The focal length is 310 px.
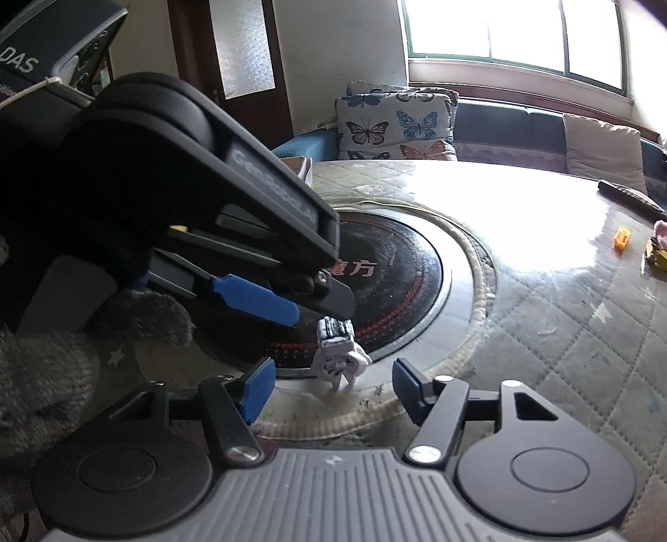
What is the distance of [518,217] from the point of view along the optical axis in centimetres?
30.4

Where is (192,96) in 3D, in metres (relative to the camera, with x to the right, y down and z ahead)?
(-0.031, -0.043, 0.054)

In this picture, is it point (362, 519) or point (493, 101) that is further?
point (493, 101)

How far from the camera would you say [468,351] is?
0.174 meters

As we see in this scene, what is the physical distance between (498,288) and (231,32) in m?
2.671

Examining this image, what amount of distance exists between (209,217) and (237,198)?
1.2cm

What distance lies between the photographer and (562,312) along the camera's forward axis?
0.602 ft

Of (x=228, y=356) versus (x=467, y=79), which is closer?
(x=228, y=356)

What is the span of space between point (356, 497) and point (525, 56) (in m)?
2.901

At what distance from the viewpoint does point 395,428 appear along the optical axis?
0.143 meters

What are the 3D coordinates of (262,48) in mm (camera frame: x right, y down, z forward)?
(-530, -1830, 1799)

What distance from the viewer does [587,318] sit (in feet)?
0.565

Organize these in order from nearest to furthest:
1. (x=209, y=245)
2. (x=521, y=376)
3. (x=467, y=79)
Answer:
(x=209, y=245) → (x=521, y=376) → (x=467, y=79)

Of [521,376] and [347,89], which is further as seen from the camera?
[347,89]

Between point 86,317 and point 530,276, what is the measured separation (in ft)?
0.928

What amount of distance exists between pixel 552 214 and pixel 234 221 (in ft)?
1.253

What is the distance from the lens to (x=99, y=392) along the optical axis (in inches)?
6.84

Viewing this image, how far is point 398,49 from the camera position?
4.643 feet

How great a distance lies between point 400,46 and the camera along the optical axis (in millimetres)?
1400

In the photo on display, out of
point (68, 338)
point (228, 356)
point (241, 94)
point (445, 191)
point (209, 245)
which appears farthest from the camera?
point (241, 94)

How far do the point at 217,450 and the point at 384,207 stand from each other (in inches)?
13.40

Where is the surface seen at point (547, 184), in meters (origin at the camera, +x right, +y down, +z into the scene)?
(0.342, -0.165, 0.386)

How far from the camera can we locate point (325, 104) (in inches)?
67.47
